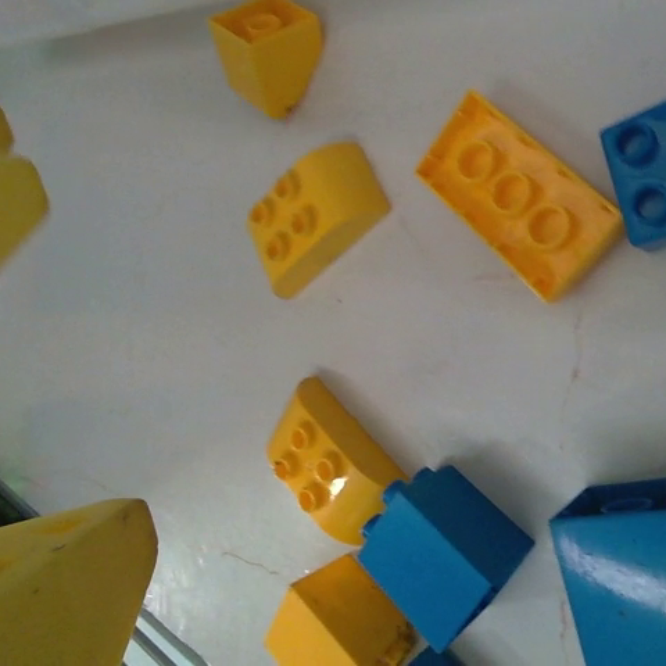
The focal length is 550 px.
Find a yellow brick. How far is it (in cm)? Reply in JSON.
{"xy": [534, 211], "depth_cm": 15.6}
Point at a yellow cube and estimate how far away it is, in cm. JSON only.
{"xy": [269, 40], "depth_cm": 20.0}
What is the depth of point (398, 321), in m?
0.20
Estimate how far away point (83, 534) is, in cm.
7.7
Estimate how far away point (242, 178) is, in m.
0.25
